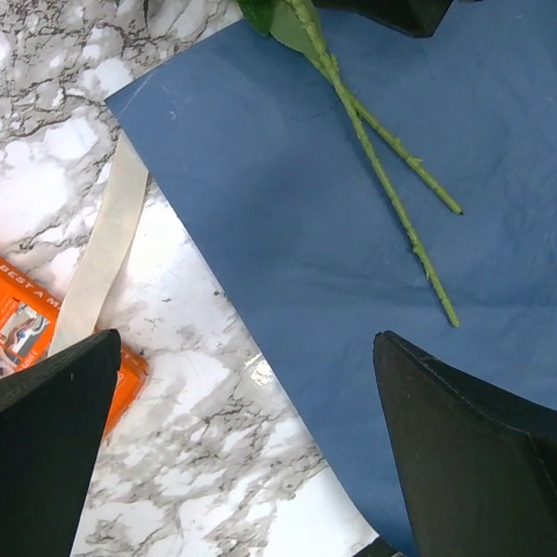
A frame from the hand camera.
Operator: How far are the pincers' tips from the long green leafy stem near (290, 22), in millimeters? A rough figure will do.
Robot: Distance is 199 mm.
Operator: Looking at the image, is the blue wrapping paper sheet near (512, 103) situated on the gripper's left or right?
Robot: Right for the blue wrapping paper sheet near (512, 103).
Operator: Question for the scene: gripper goes 300 mm ahead in its facing direction — is the blue wrapping paper sheet near (512, 103) still beyond it?
Robot: no
